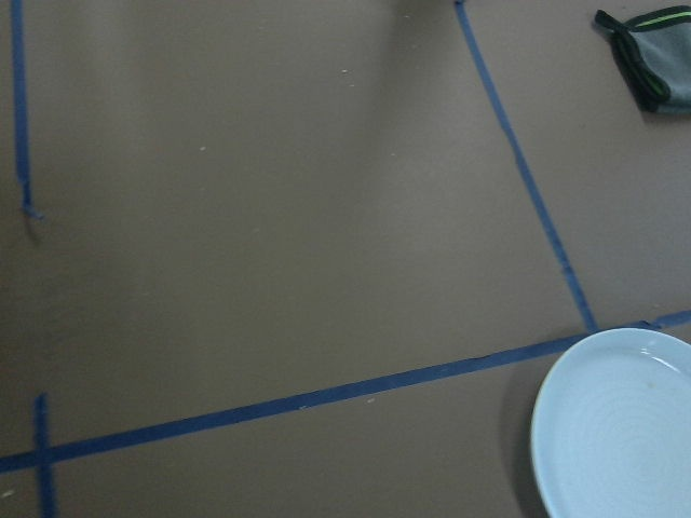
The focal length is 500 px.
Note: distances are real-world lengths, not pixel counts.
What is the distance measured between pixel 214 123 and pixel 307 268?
0.143 metres

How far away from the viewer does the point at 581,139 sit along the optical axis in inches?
17.68

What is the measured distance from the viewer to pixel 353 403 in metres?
0.342

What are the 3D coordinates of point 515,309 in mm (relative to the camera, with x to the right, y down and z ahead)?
(129, 36, 384)

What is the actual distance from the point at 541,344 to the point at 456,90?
0.233 m

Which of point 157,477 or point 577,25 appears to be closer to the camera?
point 157,477

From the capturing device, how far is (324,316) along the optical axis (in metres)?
0.361

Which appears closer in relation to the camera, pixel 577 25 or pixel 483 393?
pixel 483 393

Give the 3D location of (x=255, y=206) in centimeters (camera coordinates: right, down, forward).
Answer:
(-6.9, -4.2, 38.4)

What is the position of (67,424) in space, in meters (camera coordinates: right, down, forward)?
(-0.175, 0.103, 0.315)

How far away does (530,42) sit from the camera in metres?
0.484

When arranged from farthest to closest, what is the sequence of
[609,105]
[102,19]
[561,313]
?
[609,105] > [102,19] > [561,313]

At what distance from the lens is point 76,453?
1.016 ft

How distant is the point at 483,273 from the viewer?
391 mm

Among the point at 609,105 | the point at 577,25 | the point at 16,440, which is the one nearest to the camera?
the point at 16,440

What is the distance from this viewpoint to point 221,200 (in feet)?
1.253

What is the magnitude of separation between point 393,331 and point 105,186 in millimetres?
239

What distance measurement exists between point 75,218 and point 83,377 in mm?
115

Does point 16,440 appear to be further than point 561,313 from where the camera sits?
No

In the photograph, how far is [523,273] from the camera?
15.57 inches

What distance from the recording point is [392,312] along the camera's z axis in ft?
1.213

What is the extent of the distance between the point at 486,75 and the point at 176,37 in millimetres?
277

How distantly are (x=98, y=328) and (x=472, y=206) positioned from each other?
29.3 centimetres
